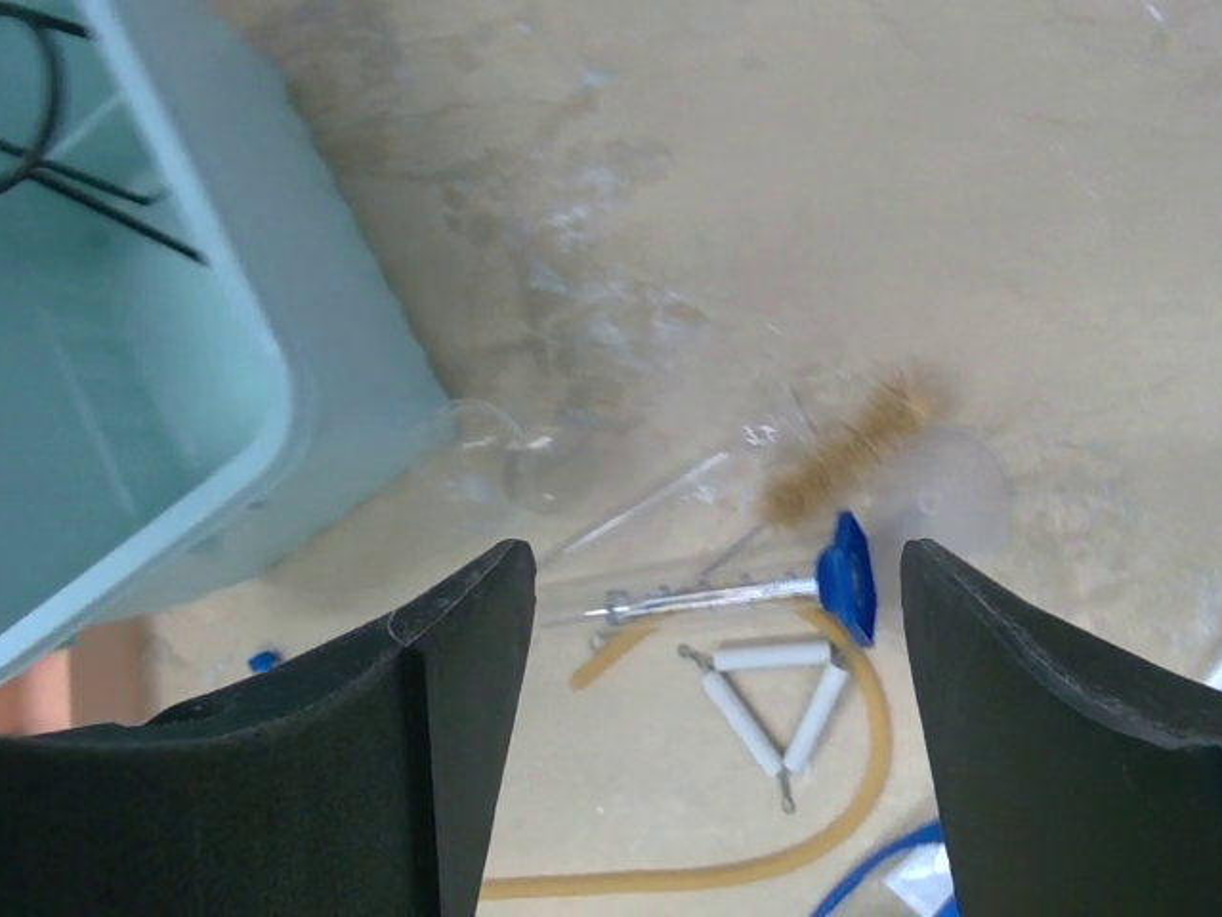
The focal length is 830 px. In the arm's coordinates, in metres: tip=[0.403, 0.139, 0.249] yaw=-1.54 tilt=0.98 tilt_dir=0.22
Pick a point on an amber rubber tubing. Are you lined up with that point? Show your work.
Amber rubber tubing: at (774, 864)
Going straight down, the gripper lands at: (856, 537)
Error right in the image ≈ -0.043 m
Error up in the image ≈ -0.153 m
Image right, in the arm's axes = (cos(yaw), sin(yaw)) = (cos(-1.54), sin(-1.54)) = (0.031, -1.000)
Image up, in the arm's axes = (-sin(yaw), cos(yaw)) = (1.000, 0.031)
Move = error right * image right + error up * image up = -0.043 * (0.031, -1.000) + (-0.153) * (1.000, 0.031) = (-0.154, 0.038) m
Goal = tip + move = (0.403, 0.139) + (-0.154, 0.038) = (0.249, 0.177) m
Length of the move = sqrt((-0.154)^2 + 0.038^2) = 0.159 m
Lined up (within 0.02 m)? 0.159 >= 0.02, so no
